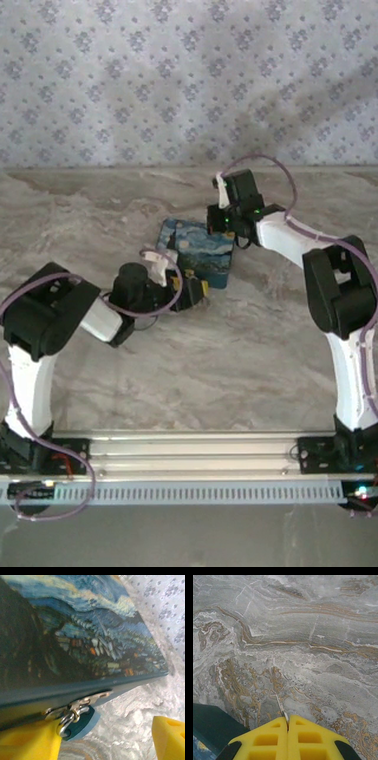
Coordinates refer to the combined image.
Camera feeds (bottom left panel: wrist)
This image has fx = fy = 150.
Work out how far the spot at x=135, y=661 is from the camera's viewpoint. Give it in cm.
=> about 9.0 centimeters
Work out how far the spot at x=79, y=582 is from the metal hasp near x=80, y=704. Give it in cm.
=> about 7.3 centimeters
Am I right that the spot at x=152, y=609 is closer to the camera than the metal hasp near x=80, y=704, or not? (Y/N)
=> N
